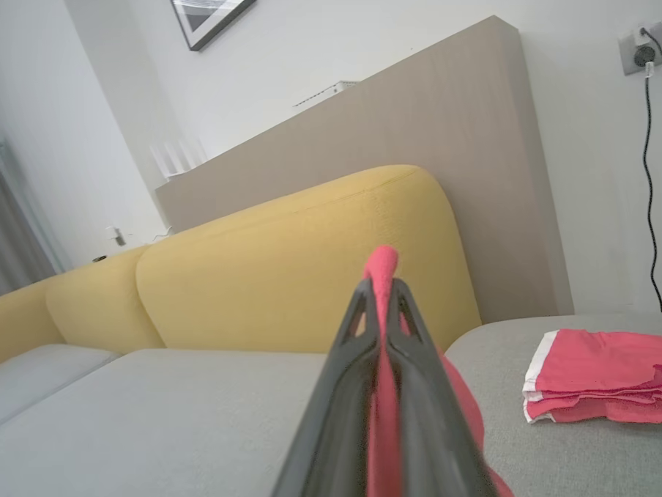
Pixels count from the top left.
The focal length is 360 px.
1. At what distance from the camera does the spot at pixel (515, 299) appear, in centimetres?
Roughly 83.4 centimetres.
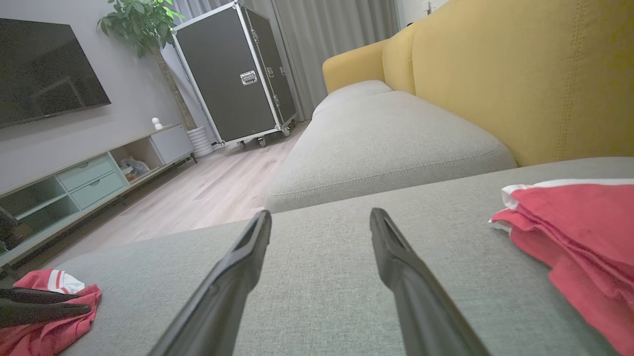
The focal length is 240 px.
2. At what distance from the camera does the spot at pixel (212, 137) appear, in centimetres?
Roughly 366.9 centimetres.
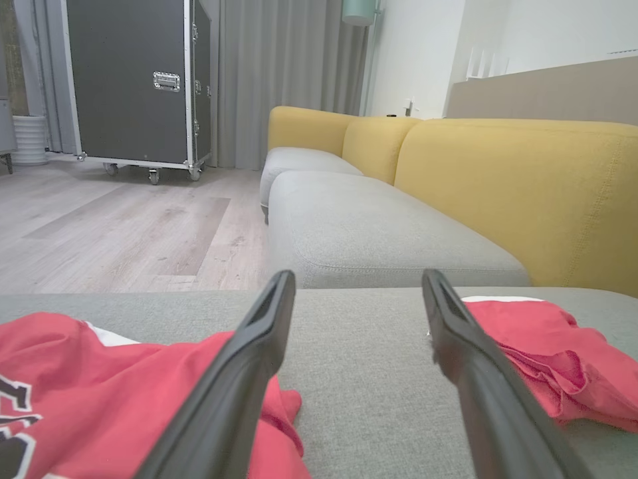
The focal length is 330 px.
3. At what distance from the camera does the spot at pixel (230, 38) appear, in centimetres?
Roughly 314.3 centimetres.
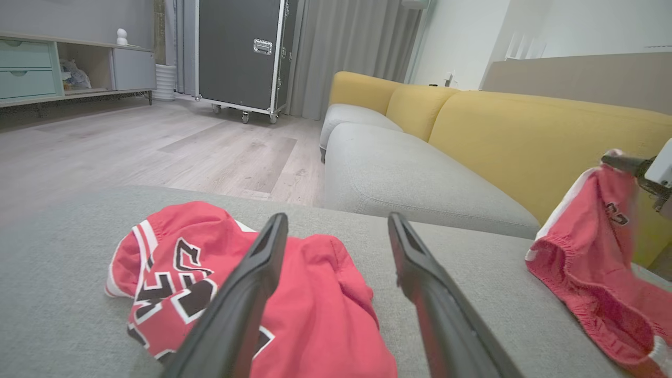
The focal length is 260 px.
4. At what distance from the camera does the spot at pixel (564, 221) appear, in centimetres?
Roughly 34.0 centimetres.
